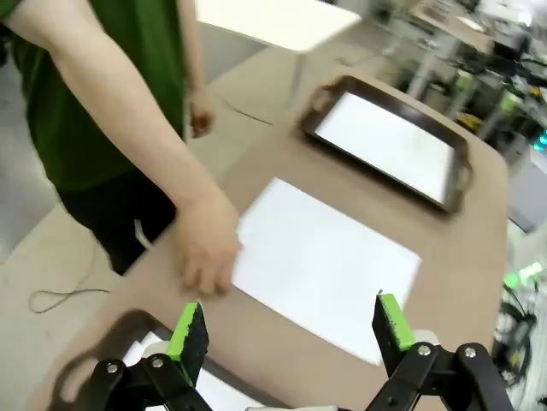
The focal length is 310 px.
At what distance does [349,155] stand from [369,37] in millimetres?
3020

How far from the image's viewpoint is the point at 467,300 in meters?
0.465

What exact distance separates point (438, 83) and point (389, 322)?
289.6cm

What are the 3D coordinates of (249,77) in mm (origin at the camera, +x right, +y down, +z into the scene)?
(-160, -961, 2119)

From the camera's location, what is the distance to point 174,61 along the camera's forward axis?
50.4cm

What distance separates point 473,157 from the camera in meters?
0.688

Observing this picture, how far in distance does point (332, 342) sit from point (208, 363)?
175mm

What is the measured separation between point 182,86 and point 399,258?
20.74 inches

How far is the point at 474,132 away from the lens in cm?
192.3

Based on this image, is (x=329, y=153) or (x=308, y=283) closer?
(x=308, y=283)

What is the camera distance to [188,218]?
0.378 metres

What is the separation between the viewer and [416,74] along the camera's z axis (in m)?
1.835

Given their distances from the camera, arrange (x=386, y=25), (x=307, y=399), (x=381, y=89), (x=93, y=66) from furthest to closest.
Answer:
(x=386, y=25)
(x=381, y=89)
(x=307, y=399)
(x=93, y=66)

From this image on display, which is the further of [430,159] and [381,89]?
[381,89]

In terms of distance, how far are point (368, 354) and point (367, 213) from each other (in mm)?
245

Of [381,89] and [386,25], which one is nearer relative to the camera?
[381,89]

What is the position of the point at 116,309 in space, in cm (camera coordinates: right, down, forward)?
(-22.1, 14.2, 38.7)

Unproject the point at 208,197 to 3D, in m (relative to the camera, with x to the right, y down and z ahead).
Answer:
(-0.079, -0.015, 0.381)

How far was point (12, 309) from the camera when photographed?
3.451 feet

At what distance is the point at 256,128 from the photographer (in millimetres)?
1821

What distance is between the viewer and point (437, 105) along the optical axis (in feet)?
7.537

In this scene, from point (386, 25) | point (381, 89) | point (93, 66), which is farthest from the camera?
point (386, 25)

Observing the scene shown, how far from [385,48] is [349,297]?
3.126 m
